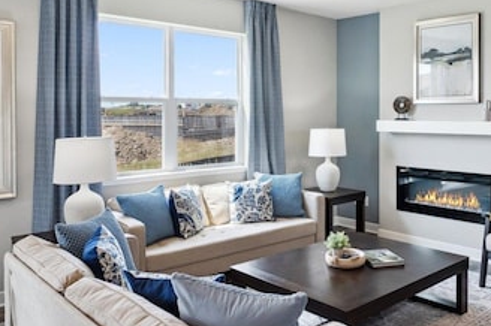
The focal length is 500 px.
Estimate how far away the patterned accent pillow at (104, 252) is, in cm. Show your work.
Opposite edges: (88, 239), (125, 285)
Physical size: about 28.3 cm
Size in the image = sqrt((125 - 88)^2 + (285 - 239)^2) = 59 px
Depth = focal length * physical size / size in the image = 500 * 28.3 / 59 = 239.8 cm
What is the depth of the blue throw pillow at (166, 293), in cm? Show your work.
Opposite edges: (122, 278), (225, 282)
Physical size: about 39.7 cm
Size in the image = sqrt((225 - 122)^2 + (282 - 278)^2) = 103 px
Depth = focal length * physical size / size in the image = 500 * 39.7 / 103 = 192.7 cm
